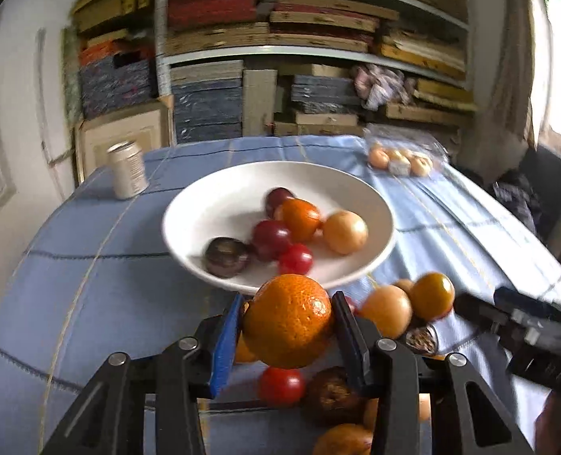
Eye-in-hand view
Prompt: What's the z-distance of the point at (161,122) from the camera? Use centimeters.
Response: 108.9 cm

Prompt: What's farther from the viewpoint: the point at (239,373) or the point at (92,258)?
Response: The point at (92,258)

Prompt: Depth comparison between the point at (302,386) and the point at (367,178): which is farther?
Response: The point at (367,178)

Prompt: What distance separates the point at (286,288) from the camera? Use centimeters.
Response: 10.5 cm

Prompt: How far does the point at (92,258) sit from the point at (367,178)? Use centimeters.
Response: 44.4 cm

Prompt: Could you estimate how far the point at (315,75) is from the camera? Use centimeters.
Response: 113.5 cm

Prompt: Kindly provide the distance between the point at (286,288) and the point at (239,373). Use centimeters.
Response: 9.8 cm

